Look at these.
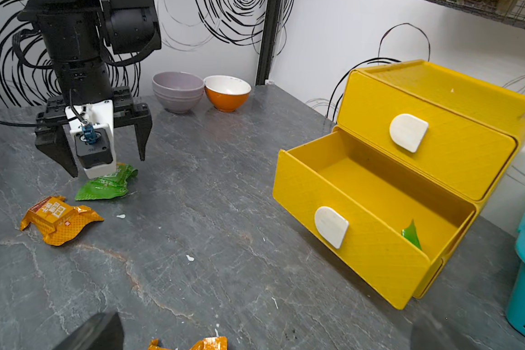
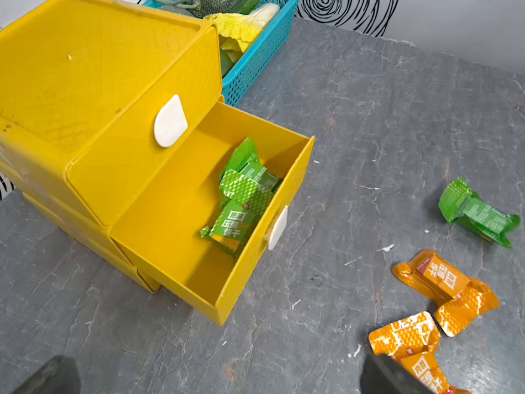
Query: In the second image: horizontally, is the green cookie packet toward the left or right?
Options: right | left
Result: right
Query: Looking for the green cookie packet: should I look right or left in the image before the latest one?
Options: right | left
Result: left
